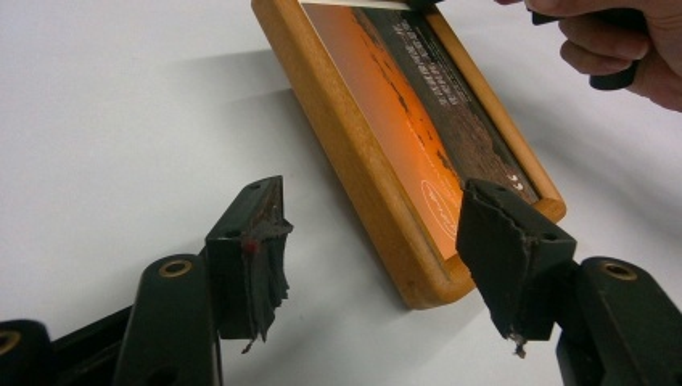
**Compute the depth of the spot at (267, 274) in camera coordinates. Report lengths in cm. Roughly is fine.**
8cm.

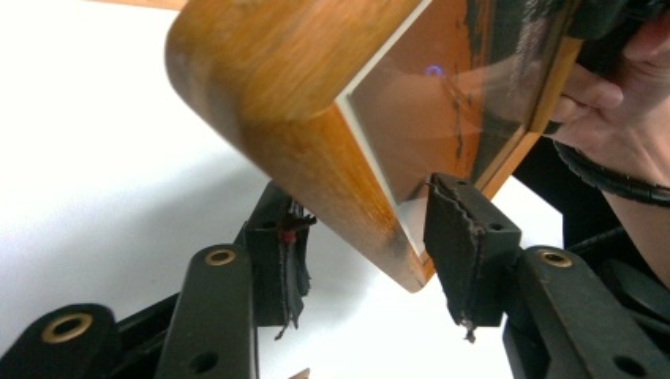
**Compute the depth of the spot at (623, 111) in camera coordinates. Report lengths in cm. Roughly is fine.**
21cm.

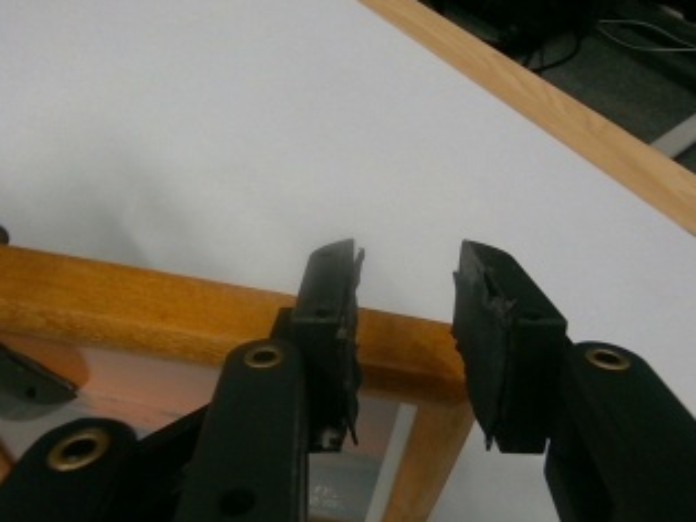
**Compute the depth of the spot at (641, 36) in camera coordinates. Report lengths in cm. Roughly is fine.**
171cm.

